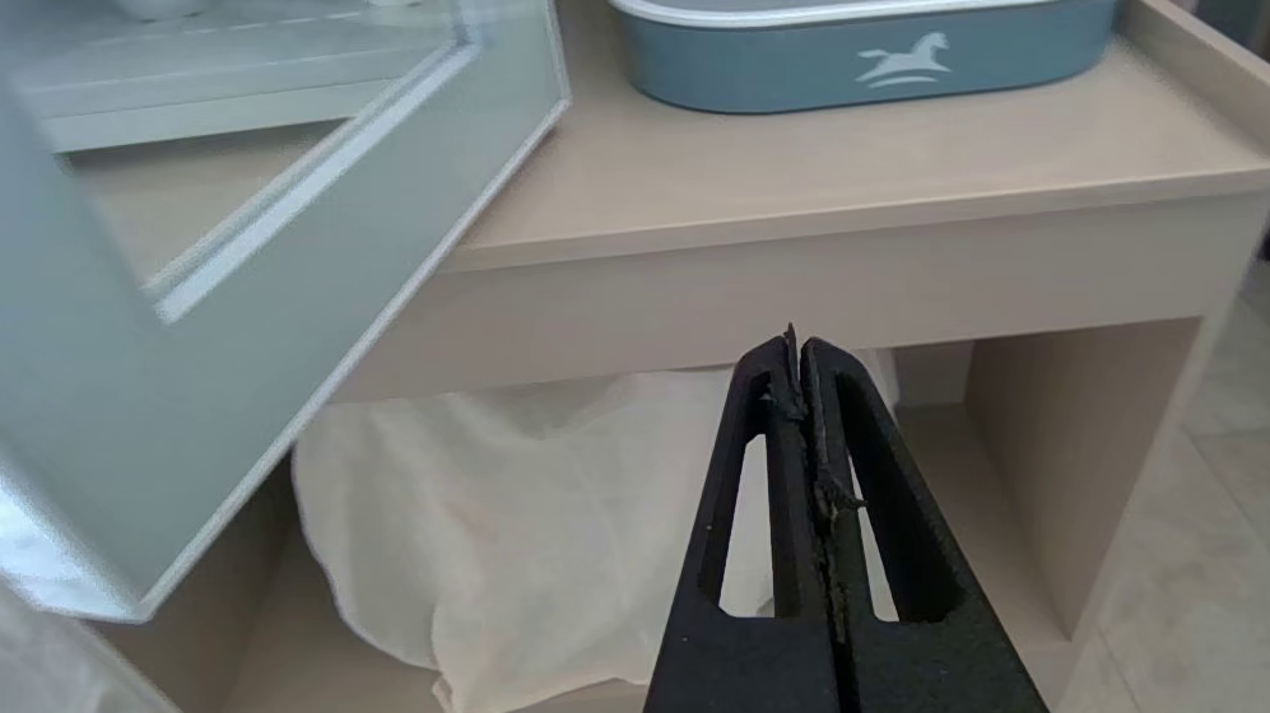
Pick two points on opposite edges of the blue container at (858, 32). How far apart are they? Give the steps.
Physical span ≈ 31.0 cm
Endpoints: (624, 32), (1113, 32)
Span in pixels = 1113 − 624 = 489 px
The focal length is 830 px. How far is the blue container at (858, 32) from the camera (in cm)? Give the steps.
Depth = focal length × physical span / span in pixels = 830 × 31.0 / 489 = 52.6 cm
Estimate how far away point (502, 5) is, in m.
0.425
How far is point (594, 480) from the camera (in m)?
0.678
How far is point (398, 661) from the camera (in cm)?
80.1
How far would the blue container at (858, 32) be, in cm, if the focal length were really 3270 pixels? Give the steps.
Depth = focal length × physical span / span in pixels = 3270 × 31.0 / 489 = 207.3 cm
